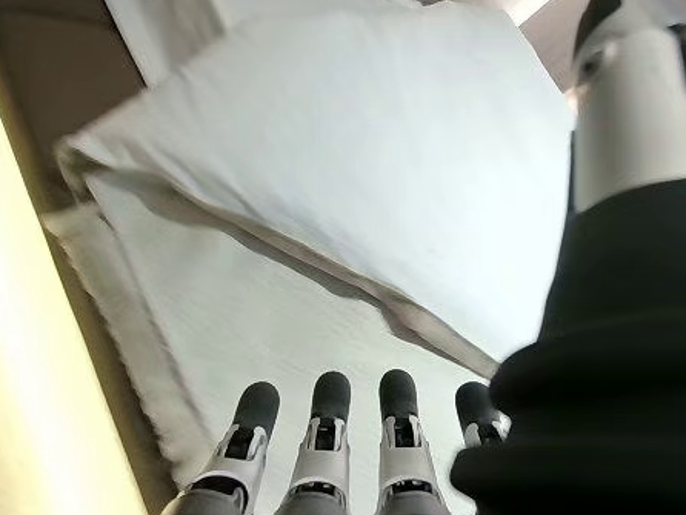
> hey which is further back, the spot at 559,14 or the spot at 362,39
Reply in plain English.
Probably the spot at 559,14.
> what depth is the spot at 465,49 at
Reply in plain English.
83.6 cm, roughly.
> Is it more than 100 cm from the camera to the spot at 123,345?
Nope
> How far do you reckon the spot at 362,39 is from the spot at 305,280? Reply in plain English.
Roughly 35.3 cm.
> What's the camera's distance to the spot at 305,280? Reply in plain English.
It's 47.5 cm away.
